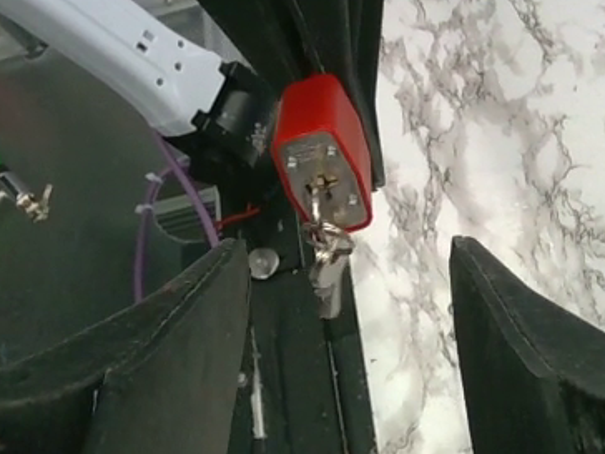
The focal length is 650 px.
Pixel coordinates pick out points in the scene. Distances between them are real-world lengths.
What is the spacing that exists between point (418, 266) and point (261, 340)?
0.148 m

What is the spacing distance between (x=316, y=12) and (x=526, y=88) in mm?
484

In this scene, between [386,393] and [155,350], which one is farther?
[386,393]

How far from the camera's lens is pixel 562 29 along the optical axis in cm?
61.5

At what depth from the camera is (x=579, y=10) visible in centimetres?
61.7

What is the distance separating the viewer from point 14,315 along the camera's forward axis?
0.656 m

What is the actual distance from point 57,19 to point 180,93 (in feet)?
0.316

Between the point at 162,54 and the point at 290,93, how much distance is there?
1.070 ft

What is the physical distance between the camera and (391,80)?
0.646m

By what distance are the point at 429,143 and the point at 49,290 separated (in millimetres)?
388

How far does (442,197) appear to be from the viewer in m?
0.581

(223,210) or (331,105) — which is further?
(223,210)

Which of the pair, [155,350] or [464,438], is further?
[464,438]

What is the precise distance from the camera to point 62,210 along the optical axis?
27.15 inches

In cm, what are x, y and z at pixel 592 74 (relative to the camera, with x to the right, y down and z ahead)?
(27.6, -14.5, 58.6)

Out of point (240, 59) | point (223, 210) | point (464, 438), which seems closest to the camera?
point (464, 438)

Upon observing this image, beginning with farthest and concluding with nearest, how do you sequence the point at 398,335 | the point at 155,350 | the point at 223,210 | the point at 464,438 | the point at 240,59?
the point at 240,59 → the point at 223,210 → the point at 398,335 → the point at 464,438 → the point at 155,350

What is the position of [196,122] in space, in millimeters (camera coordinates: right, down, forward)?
(-79, -79, 498)

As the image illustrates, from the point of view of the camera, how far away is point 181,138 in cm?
52.1

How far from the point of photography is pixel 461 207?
572 millimetres

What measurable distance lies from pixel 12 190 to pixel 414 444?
18.49 inches

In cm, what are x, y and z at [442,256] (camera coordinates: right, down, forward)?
(12.1, 2.6, 56.0)

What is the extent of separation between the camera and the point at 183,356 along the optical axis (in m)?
0.097
